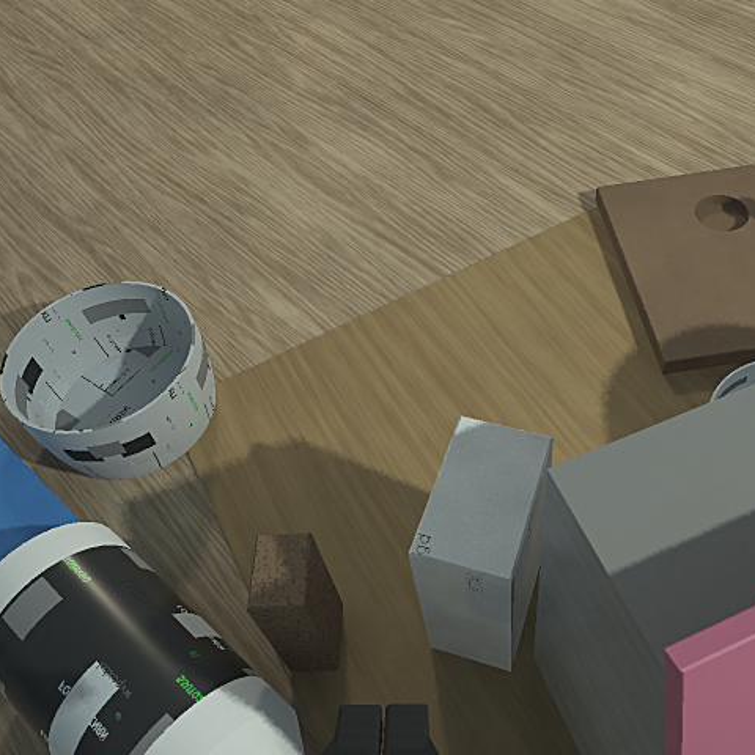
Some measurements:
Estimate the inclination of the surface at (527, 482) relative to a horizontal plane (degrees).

1°

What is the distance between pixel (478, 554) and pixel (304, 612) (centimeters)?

6.3 centimetres

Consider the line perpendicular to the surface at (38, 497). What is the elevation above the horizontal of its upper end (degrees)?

90°

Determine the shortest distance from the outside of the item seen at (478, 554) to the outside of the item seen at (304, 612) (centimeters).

3.5 centimetres

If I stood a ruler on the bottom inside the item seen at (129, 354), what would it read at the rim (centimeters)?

4.2 centimetres

